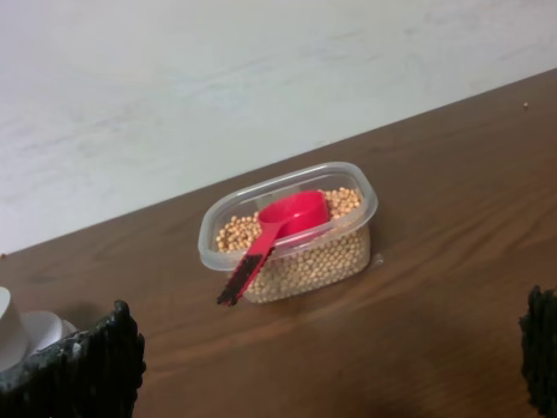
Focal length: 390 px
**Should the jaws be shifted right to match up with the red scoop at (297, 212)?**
No

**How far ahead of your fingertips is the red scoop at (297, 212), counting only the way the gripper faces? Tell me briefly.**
23.1 cm more.

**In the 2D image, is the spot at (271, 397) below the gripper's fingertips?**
Yes.

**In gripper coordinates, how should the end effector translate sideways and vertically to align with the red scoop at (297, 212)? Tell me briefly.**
It's 2.3 cm left and 7.8 cm down.

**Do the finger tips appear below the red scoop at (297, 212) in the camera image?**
Yes.

